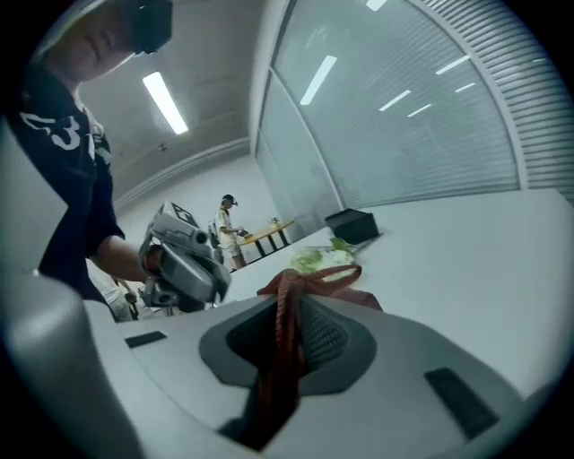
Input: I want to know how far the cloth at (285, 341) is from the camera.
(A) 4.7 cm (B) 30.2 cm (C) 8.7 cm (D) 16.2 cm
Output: (C)
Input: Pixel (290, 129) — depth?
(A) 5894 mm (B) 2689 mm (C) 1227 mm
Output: (C)
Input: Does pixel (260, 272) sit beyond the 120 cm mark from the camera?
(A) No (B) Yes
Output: (A)
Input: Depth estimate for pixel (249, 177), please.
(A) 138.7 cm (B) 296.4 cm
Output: (B)
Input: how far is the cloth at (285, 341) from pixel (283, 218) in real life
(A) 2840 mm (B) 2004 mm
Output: (A)
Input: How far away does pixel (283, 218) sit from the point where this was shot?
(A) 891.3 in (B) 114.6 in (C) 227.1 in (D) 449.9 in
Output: (B)
